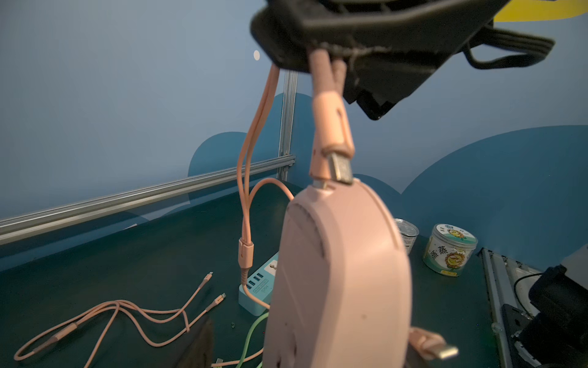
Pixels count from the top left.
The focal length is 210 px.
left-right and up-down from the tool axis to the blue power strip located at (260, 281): 5.0 cm left; 18.3 cm down
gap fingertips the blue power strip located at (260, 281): 26.7 cm
